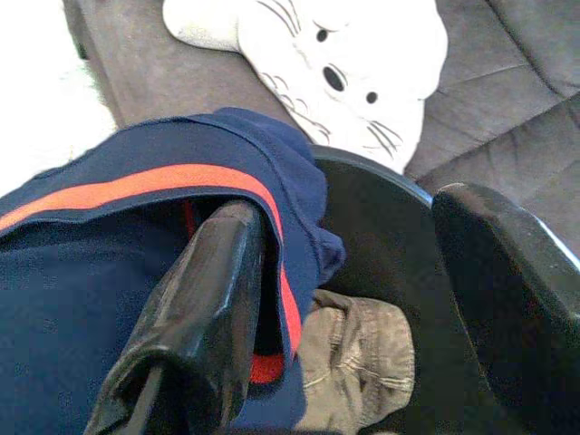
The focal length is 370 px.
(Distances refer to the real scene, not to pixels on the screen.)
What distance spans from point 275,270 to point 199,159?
38 millimetres

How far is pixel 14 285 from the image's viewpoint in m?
0.086

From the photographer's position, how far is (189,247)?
0.072 m

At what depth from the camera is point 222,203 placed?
97 millimetres

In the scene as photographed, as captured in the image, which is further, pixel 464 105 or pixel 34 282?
pixel 464 105

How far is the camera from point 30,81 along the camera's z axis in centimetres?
92.9

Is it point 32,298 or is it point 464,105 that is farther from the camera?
point 464,105

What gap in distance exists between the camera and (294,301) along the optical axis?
0.376ft

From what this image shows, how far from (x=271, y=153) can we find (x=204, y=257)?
0.068 metres

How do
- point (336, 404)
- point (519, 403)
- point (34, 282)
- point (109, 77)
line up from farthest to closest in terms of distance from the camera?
point (109, 77)
point (336, 404)
point (34, 282)
point (519, 403)

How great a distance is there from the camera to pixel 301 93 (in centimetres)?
57.3

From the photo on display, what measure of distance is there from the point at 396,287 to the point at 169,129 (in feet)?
0.816

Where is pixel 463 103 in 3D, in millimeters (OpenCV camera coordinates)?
(373, -233, 783)

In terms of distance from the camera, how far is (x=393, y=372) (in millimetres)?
300

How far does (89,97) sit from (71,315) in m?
1.099

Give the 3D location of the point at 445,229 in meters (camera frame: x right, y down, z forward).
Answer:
(0.041, 0.004, 0.095)

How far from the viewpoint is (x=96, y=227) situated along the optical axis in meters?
0.100
